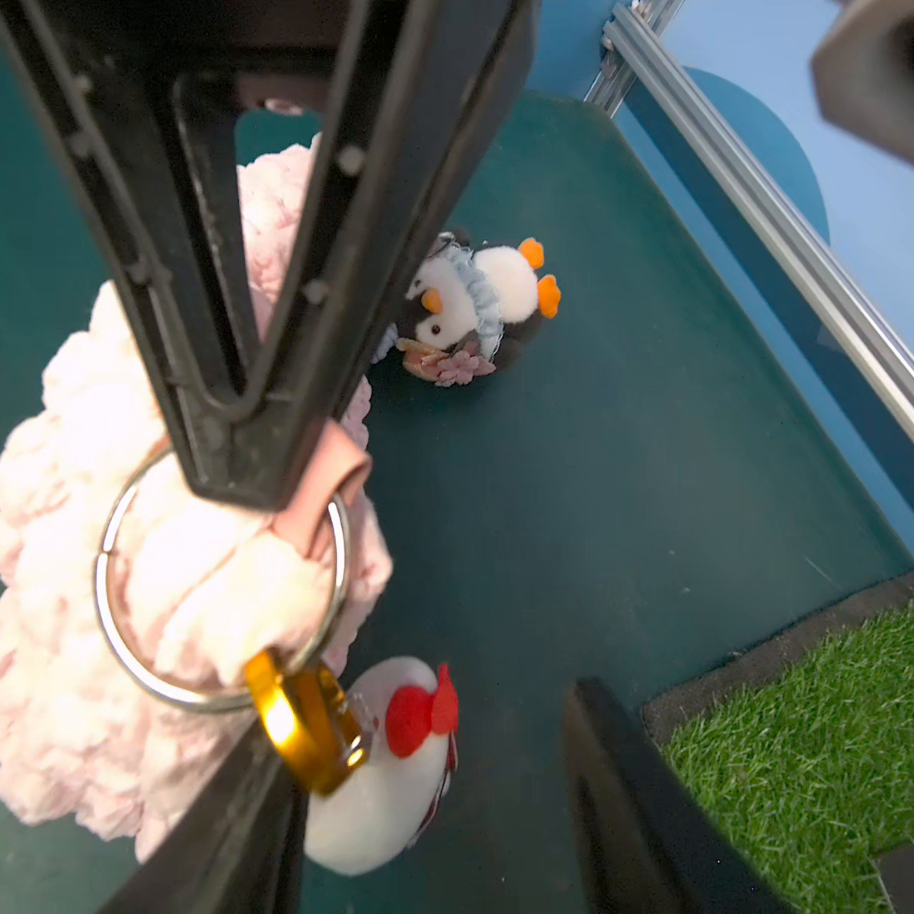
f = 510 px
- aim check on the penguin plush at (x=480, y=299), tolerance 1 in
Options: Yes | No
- No
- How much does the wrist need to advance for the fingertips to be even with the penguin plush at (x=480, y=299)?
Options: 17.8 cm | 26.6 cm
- 26.6 cm
